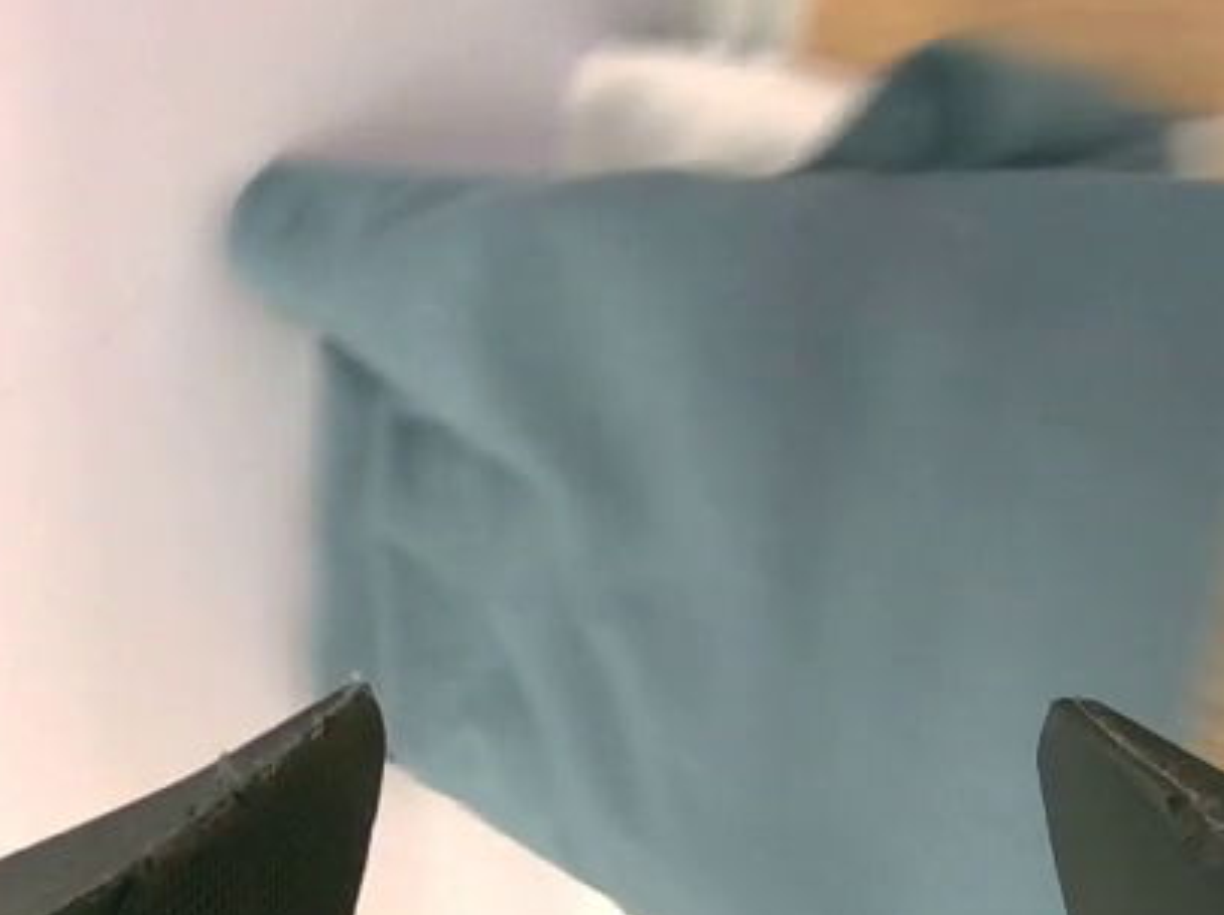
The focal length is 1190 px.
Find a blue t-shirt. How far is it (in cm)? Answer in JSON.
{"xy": [778, 511], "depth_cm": 24.4}
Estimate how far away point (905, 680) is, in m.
0.23
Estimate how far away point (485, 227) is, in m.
0.26
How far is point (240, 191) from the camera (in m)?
0.29
